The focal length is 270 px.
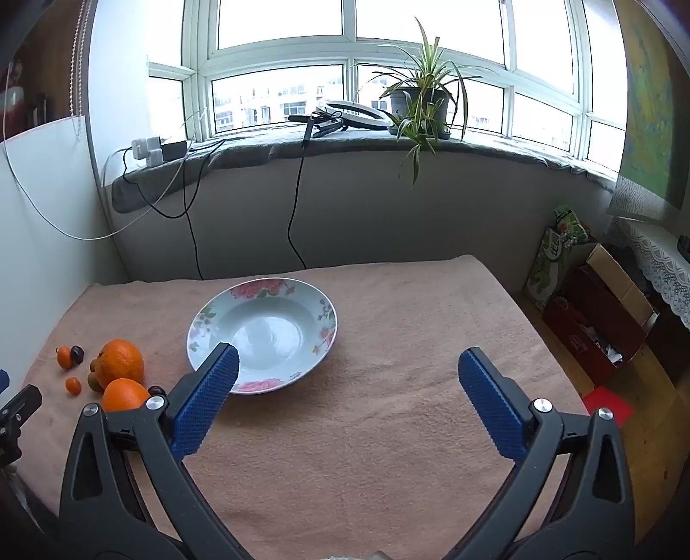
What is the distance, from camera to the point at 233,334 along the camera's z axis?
11.85 inches

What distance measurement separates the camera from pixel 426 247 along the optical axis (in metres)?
0.587

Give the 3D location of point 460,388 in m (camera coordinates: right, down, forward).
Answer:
(0.116, 0.118, 0.234)

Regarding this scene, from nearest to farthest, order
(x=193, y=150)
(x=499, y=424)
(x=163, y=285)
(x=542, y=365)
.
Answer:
1. (x=499, y=424)
2. (x=542, y=365)
3. (x=163, y=285)
4. (x=193, y=150)

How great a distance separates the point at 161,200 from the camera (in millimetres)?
448

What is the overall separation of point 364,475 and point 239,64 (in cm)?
134.9

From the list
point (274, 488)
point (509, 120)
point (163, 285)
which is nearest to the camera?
point (274, 488)

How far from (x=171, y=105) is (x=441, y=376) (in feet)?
4.104

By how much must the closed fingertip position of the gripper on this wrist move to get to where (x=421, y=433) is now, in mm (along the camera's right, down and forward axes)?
(66, 107, 69)

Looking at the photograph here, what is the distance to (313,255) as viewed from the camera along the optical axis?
555 mm

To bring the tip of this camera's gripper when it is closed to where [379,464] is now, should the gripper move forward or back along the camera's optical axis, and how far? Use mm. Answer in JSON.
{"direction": "forward", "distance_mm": 47}

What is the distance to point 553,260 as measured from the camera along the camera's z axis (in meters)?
0.581

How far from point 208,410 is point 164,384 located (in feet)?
0.800

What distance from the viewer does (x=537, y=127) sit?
1135mm

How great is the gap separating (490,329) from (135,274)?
0.780m

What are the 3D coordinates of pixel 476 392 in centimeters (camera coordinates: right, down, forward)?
(4.9, 4.6, 8.5)

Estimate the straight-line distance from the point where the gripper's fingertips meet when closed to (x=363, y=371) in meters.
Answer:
0.151

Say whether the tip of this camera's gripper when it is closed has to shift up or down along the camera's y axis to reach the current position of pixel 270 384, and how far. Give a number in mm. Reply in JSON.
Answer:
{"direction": "down", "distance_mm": 67}

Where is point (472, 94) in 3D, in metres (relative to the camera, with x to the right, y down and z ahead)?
(0.657, -0.934, 1.052)

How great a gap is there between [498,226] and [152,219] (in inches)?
32.35

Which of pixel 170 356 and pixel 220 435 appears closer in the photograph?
pixel 220 435

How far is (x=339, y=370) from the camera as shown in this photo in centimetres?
26.6

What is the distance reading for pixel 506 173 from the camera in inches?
20.03

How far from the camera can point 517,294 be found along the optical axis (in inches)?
28.58

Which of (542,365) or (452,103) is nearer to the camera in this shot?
(542,365)

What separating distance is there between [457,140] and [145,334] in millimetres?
664

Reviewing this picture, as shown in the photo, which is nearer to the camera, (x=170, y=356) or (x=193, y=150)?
(x=170, y=356)
